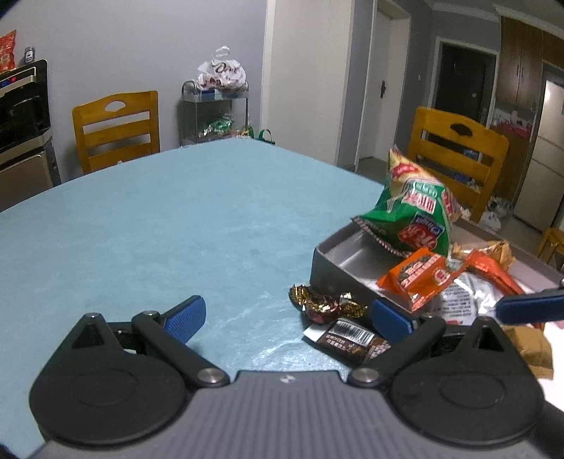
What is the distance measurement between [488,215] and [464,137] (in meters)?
1.846

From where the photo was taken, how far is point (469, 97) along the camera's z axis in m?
2.906

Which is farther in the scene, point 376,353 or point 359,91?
point 359,91

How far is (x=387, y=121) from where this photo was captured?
10.309ft

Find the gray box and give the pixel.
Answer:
(330, 256)

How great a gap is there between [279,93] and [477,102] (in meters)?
3.306

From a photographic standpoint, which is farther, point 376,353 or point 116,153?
point 116,153

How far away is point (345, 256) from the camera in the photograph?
23.8 centimetres

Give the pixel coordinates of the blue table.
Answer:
[169,230]

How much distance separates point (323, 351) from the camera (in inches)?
6.56

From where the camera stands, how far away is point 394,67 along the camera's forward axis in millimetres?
2731

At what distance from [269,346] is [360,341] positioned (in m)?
0.061

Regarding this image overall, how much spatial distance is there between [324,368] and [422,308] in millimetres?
83

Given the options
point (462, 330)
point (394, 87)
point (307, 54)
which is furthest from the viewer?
point (394, 87)

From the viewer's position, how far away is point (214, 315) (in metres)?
0.186

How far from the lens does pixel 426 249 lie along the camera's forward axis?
0.188 metres

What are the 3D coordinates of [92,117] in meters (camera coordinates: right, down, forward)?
(-0.873, -0.536, 0.844)

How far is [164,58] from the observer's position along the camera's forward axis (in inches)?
40.73

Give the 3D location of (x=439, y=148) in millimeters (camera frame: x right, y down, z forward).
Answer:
(620, -361, 906)

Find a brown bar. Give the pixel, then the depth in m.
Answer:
(349, 341), 0.159 m

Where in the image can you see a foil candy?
(319,305)
